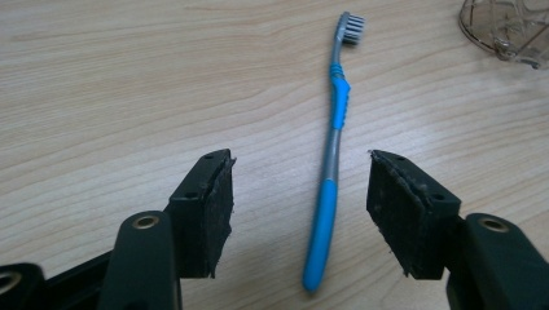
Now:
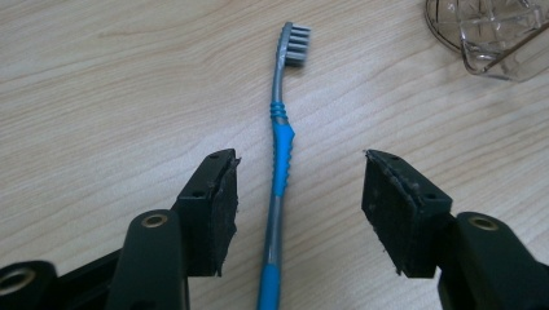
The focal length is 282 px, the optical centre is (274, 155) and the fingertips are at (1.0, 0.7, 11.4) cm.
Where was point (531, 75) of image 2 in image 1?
out of view
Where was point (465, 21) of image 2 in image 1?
[496, 24]
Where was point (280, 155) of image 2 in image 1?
[339, 101]
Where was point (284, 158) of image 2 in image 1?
[341, 104]
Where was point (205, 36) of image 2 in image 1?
[274, 18]
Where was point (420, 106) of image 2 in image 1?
[456, 86]
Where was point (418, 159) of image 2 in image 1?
[458, 124]
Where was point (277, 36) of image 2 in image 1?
[336, 22]
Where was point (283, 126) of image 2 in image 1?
[341, 80]
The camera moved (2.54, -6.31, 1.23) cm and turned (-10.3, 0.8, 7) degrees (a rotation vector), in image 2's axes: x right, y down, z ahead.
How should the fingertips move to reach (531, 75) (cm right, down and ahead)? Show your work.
In image 1: out of view, so can't triangulate
Depth ≈ 16.2 cm
Right of the camera = (x − centre x) × depth / focal length = (531 − 274) × 16.2 / 282 = 14.8 cm
Down from the camera = (y − centre y) × depth / focal length = (75 − 155) × 16.2 / 282 = -4.6 cm
From the fingertips = (right, down, depth) − fingertips = (14.8, -4.6, 16.2) − (1.0, 0.7, 11.4) = (13.8, -5.3, 4.8) cm
Between the fingers? no
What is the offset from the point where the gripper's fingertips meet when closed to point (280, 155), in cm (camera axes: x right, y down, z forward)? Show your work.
In image 1: (339, 101)
Lens distortion: small
Corrected for the turn = (339, 101) rotated by (10.3, -0.8, -7) degrees = (328, 38)
Parallax in y = 38 − 155 = -117 px
Pixels from centre = 38 − 155 = -117 px
Depth = (focal length × move down − pixels from centre × move ahead) / parallax = (282 × (-6.31) − (-117) × 1.23) / (-117) = (-1779.42 − (-143.91)) / (-117) = -1635.51 / (-117) = 14.0 cm
Right of the camera = (x − centre x) × depth / focal length = (280 − 274) × 14.0 / 282 = 0.3 cm
Down from the camera = (y − centre y) × depth / focal length = (155 − 155) × 14.0 / 282 = 0.0 cm
From the fingertips = (right, down, depth) − fingertips = (0.3, 0.0, 14.0) − (1.0, 0.7, 11.4) = (-0.7, -0.7, 2.6) cm
Between the fingers? no
